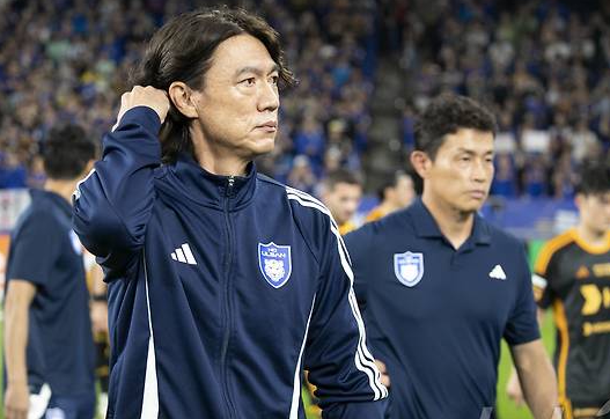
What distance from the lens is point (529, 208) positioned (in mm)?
20882

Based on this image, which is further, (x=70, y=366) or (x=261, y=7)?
(x=261, y=7)

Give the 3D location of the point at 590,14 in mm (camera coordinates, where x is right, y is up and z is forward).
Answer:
(7613, 5193, 31178)

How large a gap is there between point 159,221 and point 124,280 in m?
0.17

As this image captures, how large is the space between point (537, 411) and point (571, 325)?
9.13ft

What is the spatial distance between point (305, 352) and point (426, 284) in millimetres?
1675

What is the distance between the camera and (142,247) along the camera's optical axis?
9.36 feet

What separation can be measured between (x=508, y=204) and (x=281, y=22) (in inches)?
504

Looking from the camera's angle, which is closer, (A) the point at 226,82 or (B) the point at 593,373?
(A) the point at 226,82

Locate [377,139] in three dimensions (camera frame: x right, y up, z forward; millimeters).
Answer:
(1727, 1659, 27704)

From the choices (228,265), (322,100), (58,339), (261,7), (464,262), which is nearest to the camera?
(228,265)

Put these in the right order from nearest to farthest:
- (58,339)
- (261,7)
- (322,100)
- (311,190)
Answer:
1. (58,339)
2. (311,190)
3. (322,100)
4. (261,7)

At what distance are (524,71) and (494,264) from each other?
23.5 metres

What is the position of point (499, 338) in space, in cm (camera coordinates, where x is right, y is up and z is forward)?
(78, -52, 471)

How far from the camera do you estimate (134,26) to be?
104 ft

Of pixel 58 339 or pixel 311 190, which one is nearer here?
pixel 58 339

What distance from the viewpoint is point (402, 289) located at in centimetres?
472

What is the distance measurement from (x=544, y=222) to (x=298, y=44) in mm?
12058

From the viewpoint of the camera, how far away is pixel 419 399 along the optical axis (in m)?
4.56

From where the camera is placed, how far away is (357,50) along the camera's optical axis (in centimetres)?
3043

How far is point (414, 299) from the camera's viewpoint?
4.69 metres

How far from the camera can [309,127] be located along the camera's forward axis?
25218mm

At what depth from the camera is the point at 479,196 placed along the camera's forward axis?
485 cm
